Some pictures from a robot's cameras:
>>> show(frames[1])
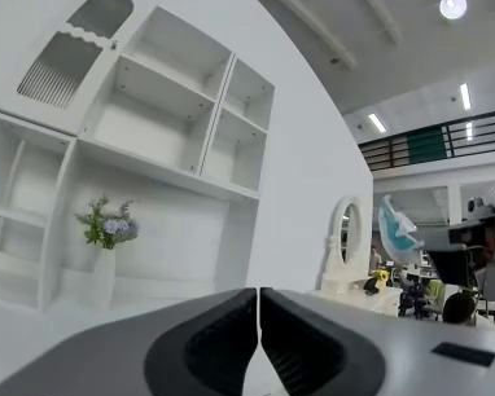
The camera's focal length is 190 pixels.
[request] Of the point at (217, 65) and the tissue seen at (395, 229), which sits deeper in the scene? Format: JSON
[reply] {"value": "point at (217, 65)"}
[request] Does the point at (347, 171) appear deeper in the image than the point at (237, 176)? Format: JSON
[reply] {"value": true}
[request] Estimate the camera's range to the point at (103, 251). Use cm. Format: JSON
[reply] {"value_cm": 53.0}
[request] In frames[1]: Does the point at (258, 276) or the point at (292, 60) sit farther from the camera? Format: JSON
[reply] {"value": "point at (292, 60)"}
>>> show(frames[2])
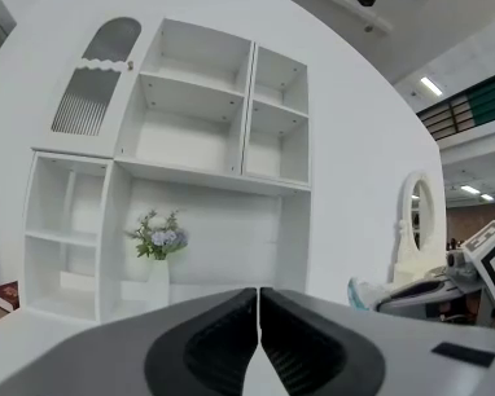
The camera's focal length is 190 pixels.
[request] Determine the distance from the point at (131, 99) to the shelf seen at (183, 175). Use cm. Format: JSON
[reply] {"value_cm": 32.0}
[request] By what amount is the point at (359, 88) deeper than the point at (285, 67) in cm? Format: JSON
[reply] {"value_cm": 39.2}
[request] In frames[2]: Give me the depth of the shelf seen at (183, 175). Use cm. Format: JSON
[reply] {"value_cm": 66.2}
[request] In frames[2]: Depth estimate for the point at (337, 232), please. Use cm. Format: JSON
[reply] {"value_cm": 100.7}
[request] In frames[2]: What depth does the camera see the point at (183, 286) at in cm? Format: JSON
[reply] {"value_cm": 76.4}
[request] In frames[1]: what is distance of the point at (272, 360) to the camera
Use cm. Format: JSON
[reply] {"value_cm": 9.0}
